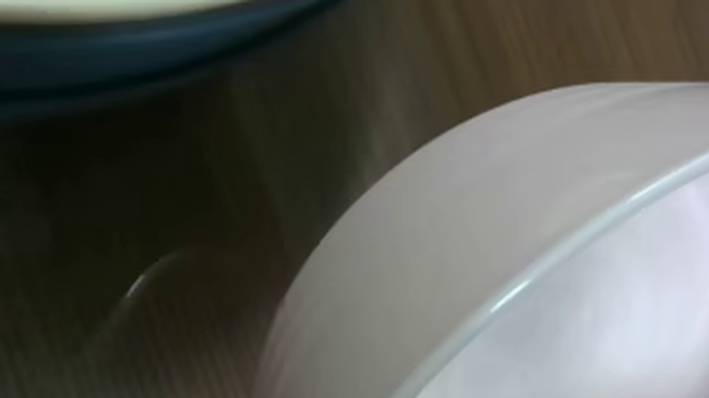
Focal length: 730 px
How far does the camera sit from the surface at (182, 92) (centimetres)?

In this image, the depth of the surface at (182, 92) is roughly 16.7 cm.

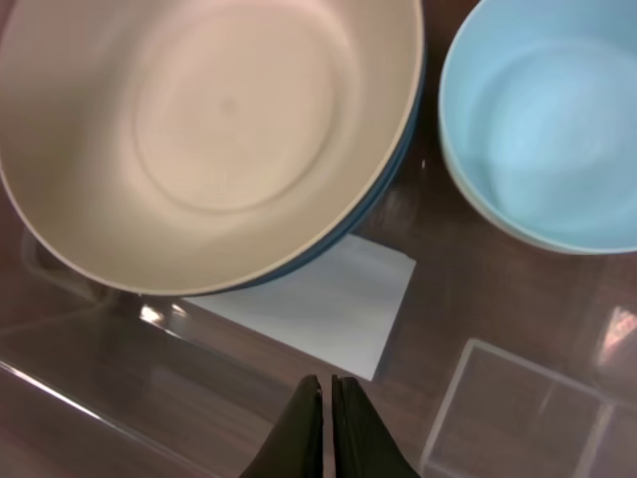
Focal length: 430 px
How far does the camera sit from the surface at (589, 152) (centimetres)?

In this image, the depth of the surface at (589, 152) is roughly 20.1 cm.

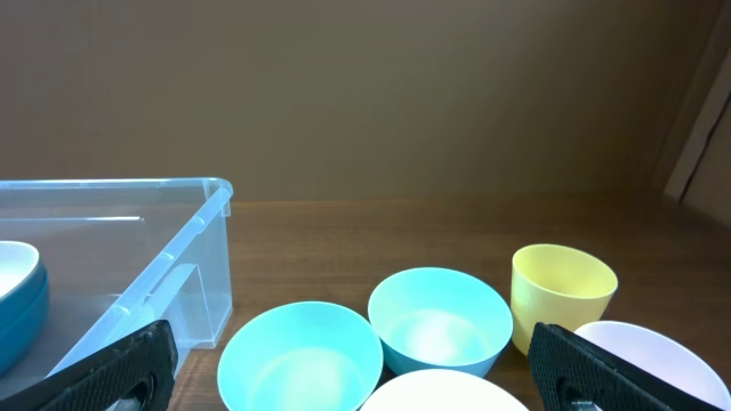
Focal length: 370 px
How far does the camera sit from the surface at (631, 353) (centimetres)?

In this image, the depth of the surface at (631, 353) is roughly 24.2 cm.

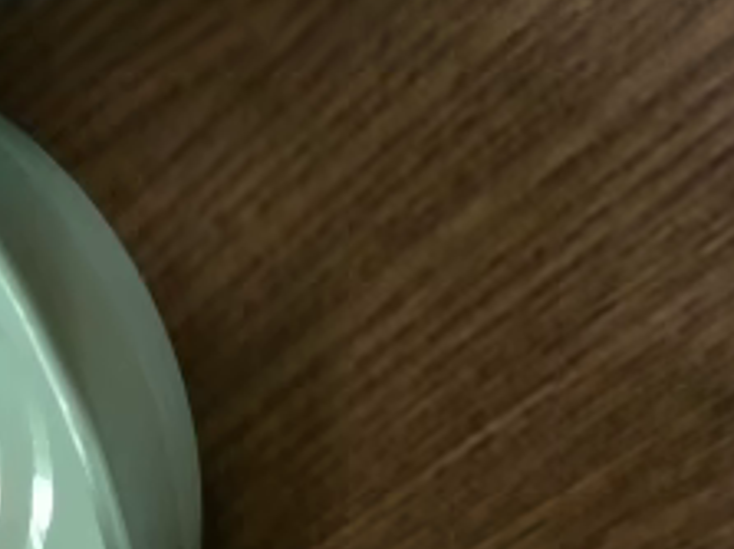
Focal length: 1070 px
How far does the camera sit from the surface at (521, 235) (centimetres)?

In this image, the depth of the surface at (521, 235) is roughly 11.0 cm.

